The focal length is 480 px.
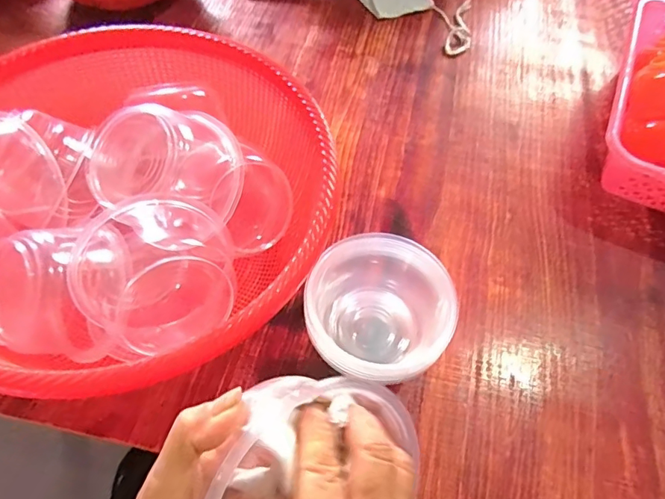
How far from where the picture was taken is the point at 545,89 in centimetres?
62.4

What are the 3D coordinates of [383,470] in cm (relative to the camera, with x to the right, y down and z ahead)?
(2.3, 9.9, 21.5)

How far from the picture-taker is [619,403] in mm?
416

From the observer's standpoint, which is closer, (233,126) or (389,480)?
(389,480)

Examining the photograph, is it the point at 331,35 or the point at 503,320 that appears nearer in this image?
the point at 503,320

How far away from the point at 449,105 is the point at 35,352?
51.0 centimetres

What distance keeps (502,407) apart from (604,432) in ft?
0.28

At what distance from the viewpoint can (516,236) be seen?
502mm

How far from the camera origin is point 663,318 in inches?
18.14

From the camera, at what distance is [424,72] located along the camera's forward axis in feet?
2.06

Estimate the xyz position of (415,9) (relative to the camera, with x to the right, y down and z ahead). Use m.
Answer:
(0.120, -0.349, 0.697)

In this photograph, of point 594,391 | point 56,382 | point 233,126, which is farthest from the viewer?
point 233,126

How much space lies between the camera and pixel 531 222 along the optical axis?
51.1cm

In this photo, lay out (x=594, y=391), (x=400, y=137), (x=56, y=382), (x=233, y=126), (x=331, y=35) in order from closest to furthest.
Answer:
(x=56, y=382)
(x=594, y=391)
(x=233, y=126)
(x=400, y=137)
(x=331, y=35)

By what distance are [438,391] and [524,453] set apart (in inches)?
3.24

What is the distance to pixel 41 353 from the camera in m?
0.37

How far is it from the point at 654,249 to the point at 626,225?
0.04m

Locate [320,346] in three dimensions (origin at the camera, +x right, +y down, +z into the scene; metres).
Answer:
(-0.009, 0.073, 0.362)

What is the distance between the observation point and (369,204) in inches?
20.42

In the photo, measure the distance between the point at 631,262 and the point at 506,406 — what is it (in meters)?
0.21

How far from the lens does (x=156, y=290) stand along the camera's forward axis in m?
0.39

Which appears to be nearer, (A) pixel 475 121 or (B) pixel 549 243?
(B) pixel 549 243

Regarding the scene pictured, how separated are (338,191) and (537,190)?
0.731ft
